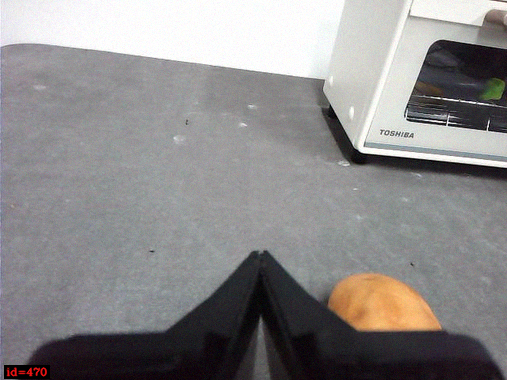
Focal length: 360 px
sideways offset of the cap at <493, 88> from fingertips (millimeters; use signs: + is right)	249
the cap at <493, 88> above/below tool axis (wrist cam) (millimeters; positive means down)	-38
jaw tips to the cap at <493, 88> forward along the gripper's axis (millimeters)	296
